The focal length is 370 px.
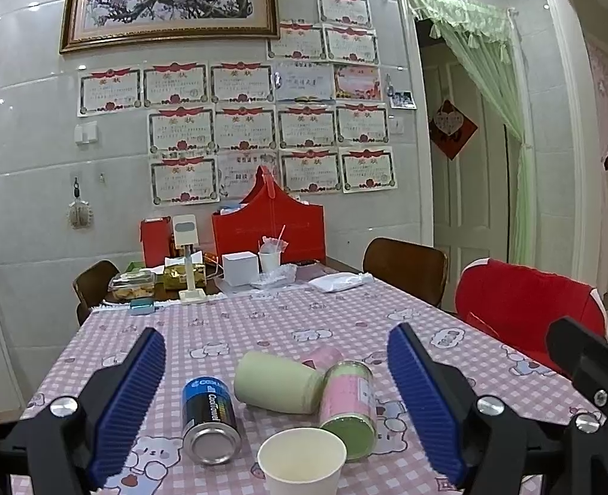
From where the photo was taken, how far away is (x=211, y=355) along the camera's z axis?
25.86 inches

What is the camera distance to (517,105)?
6.206 feet

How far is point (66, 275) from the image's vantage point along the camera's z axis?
51.94 inches

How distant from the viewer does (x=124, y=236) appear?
4.527ft

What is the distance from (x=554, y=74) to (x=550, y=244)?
107.7 centimetres

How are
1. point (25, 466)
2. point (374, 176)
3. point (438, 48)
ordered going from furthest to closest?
point (438, 48) > point (374, 176) > point (25, 466)

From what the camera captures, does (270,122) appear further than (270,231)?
Yes

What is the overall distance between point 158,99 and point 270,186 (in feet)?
1.986

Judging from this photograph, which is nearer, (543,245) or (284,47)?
(284,47)

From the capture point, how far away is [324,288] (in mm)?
1020

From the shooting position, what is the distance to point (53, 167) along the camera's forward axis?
4.069 feet

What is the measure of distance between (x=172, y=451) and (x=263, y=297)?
623 millimetres

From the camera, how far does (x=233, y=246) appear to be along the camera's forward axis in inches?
52.57

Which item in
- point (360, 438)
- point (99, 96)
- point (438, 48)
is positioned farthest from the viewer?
point (438, 48)

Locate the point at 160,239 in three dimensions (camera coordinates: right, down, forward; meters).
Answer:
(-0.521, -0.028, 1.275)

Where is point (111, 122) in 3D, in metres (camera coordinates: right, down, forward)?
(-0.775, -0.505, 1.294)

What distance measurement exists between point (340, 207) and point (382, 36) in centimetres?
89.8

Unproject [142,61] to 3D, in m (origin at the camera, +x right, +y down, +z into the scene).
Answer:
(-0.661, -0.772, 1.289)

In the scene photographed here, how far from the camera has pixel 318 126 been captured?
156.7 cm

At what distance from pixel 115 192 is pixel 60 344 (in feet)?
2.400

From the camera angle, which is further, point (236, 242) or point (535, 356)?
point (236, 242)

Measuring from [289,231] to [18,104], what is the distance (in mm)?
1297

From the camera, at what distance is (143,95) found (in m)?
1.317
